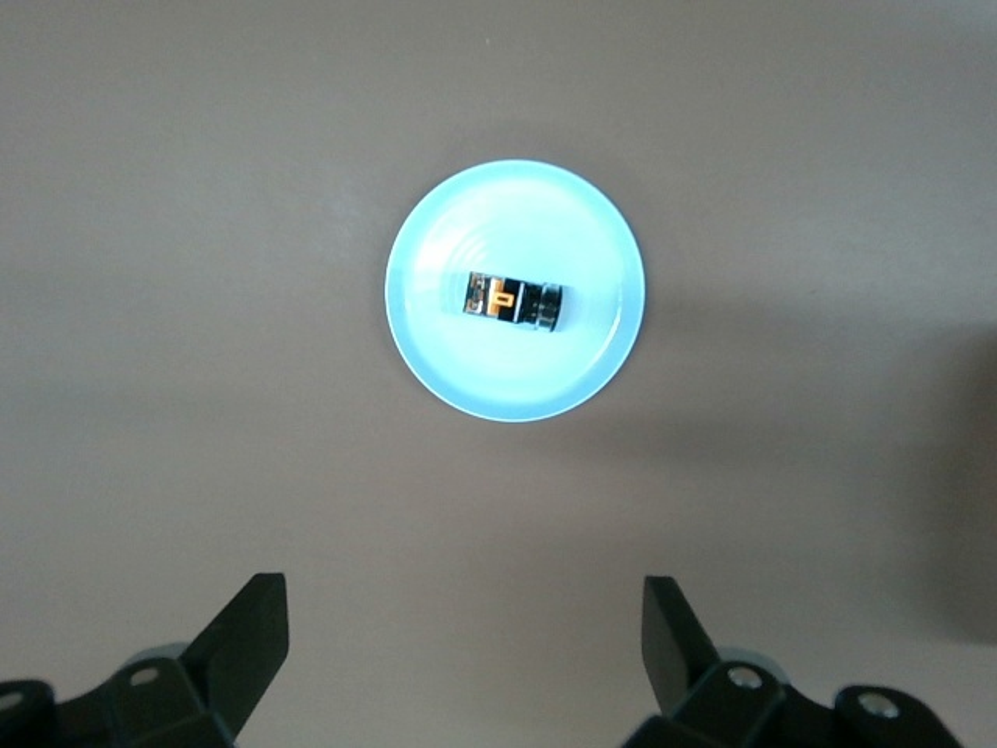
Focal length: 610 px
> From the camera's perspective on the wrist, up or down to point at the switch at column 516, row 298?
Up
> side-to-side offset of the switch at column 516, row 298 from fingertips
Report lengths in centimeters. A rough figure will do.
Right by 2 centimeters
> How far ahead of the fingertips is the switch at column 516, row 298, measured along the gripper's pointing direction? Report lengths in centimeters. A rough figure will do.
Around 26 centimeters
